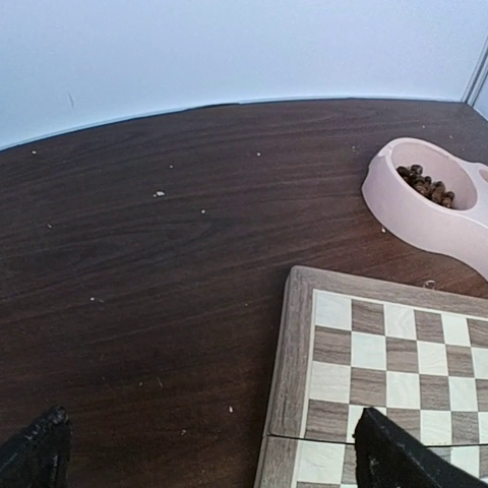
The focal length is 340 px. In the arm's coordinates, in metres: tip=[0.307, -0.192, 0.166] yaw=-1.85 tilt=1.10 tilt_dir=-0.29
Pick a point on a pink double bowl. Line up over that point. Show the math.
Pink double bowl: pixel (473, 231)
Spot straight below the gripper: (207, 464)
Gap right in the picture ≈ 0.285 m
Gap up in the picture ≈ 0.190 m
Picture right, in the arm's axes = (cos(yaw), sin(yaw)) = (cos(-1.85), sin(-1.85)) = (-0.276, -0.961)
Picture up, in the arm's axes = (-sin(yaw), cos(yaw)) = (0.961, -0.276)
Move = gap right · picture right + gap up · picture up = 0.285 · (-0.276, -0.961) + 0.190 · (0.961, -0.276) = (0.104, -0.326) m
New position = tip + move = (0.307, -0.192) + (0.104, -0.326) = (0.411, -0.518) m
Distance to move = √(0.104² + (-0.326)²) = 0.342 m
Already lined up (within 0.02 m)? 0.342 ≥ 0.02, so no
